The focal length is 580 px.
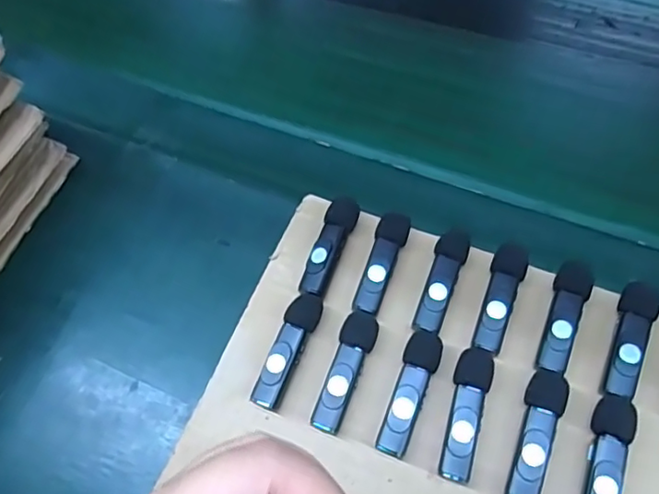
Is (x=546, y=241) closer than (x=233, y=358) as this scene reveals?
No

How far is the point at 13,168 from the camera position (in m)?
0.378

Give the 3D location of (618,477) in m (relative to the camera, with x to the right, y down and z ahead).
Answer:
(0.133, 0.106, 0.267)

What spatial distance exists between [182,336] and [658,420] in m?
0.269

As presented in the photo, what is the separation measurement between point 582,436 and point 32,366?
32.1 centimetres

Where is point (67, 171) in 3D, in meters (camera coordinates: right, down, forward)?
(-0.190, -0.055, 0.422)

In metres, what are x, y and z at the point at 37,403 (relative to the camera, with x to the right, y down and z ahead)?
(-0.178, 0.095, 0.354)

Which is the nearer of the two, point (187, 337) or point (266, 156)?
point (187, 337)

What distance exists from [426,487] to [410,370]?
0.057 meters

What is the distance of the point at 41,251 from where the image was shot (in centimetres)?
40.0

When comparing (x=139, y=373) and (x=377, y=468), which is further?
(x=139, y=373)

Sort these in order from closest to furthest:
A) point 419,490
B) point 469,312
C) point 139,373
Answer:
point 419,490 → point 469,312 → point 139,373

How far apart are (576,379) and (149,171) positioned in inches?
12.21

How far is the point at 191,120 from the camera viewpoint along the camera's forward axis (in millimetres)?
442

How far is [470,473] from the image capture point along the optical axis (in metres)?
0.281

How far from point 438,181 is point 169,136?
202mm

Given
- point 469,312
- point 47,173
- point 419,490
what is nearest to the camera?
point 419,490

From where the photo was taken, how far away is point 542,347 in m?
0.305

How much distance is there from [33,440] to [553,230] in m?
0.349

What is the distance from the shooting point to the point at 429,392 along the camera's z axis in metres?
0.303

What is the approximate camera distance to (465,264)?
33.2 cm

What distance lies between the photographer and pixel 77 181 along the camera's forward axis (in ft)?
1.382

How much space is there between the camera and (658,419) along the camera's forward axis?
0.960ft
